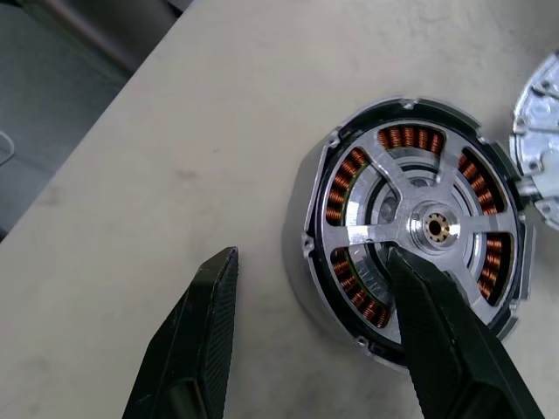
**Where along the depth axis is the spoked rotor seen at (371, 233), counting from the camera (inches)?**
4 inches

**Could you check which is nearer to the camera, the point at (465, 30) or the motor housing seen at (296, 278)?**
the motor housing seen at (296, 278)

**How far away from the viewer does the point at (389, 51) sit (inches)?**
5 inches

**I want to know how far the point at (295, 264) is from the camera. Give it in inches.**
4 inches

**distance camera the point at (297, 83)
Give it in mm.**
123 millimeters

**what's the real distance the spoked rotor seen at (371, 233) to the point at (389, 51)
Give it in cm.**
8 centimeters

